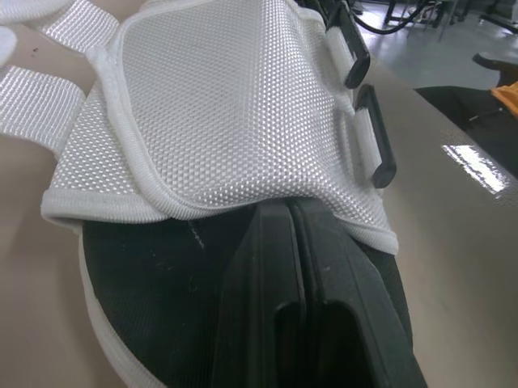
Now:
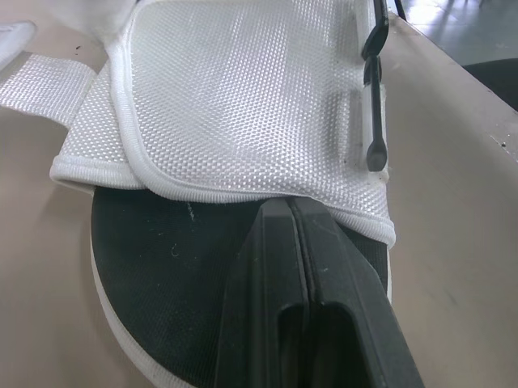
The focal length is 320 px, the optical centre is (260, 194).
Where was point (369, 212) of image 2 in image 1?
[374, 224]
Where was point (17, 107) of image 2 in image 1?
out of view
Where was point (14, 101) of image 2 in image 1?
out of view
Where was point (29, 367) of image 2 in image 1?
out of view
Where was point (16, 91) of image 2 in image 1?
out of view
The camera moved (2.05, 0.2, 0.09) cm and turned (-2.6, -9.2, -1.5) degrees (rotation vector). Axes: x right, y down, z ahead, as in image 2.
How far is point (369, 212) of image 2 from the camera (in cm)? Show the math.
Same point in image 1: (374, 224)
Lens distortion: small
With the camera's turn undone = (374, 224) rotated by (2.6, 9.2, 1.5) degrees = (435, 215)
Parallax in x = 435 - 369 = 66 px
Pixels from centre = 435 - 260 = 175 px
Depth = (focal length · move right - pixels from centre · move ahead) / parallax = (320 · 2.05 - 175 · 0.09) / 66 = (656 - 15.75) / 66 = 640.25 / 66 = 9.7 cm
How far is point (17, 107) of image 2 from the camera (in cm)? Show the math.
Same point in image 1: out of view, so can't triangulate
Depth by eye ≈ 13.4 cm
